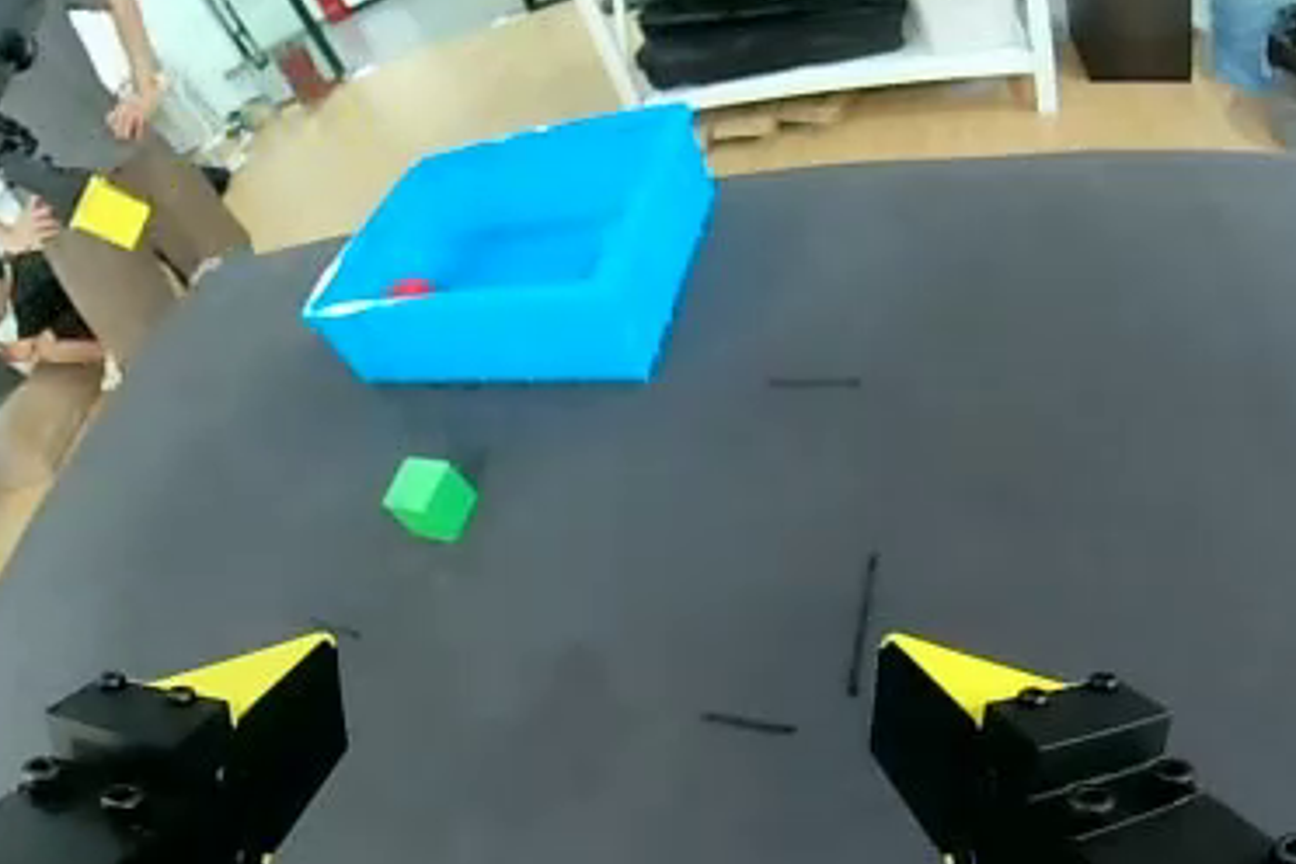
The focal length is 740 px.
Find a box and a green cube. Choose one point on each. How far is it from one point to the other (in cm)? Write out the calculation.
Box: pixel (503, 346), depth ≈ 39.6 cm
Green cube: pixel (433, 496), depth ≈ 35.2 cm
Gap in the image plane ≈ 8.1 cm
Depth gap = 39.6 - 35.2 = 4.4 cm
Straight-line distance = sqrt(gap in the image plane^2 + depth gap^2) = sqrt(8.1^2 + 4.4^2) = 9.2 cm
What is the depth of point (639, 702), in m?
0.273
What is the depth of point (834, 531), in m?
0.291
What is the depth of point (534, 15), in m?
3.393
